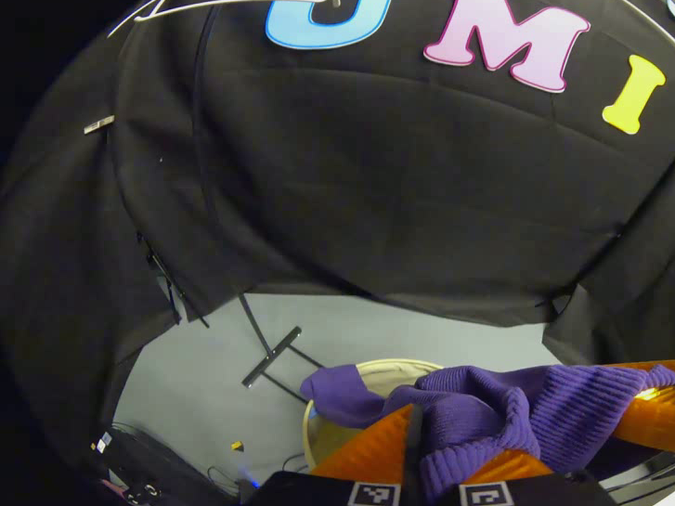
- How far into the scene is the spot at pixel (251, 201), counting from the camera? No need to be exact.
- Approx. 82 cm
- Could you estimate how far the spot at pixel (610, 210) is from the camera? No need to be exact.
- Approx. 58 cm
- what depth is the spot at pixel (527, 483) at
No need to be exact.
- Approx. 5 cm
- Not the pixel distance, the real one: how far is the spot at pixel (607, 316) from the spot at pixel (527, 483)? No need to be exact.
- Approx. 102 cm
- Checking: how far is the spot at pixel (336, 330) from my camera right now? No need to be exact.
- Approx. 102 cm
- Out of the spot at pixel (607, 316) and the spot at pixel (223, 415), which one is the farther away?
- The spot at pixel (223, 415)
